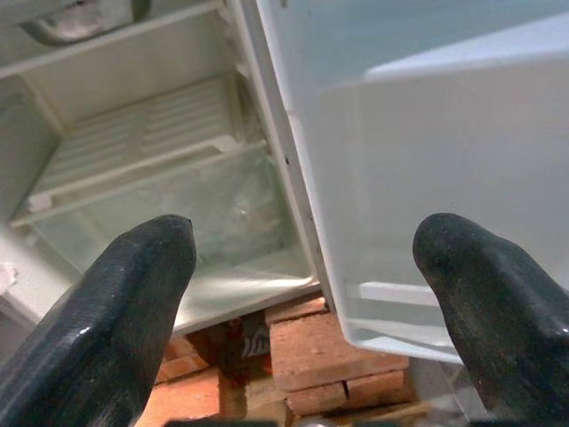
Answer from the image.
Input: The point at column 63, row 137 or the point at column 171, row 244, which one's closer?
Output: The point at column 171, row 244.
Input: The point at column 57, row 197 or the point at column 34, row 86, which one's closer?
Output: The point at column 57, row 197.
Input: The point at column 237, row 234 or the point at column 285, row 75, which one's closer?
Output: The point at column 285, row 75.
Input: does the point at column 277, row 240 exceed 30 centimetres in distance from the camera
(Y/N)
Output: Y.
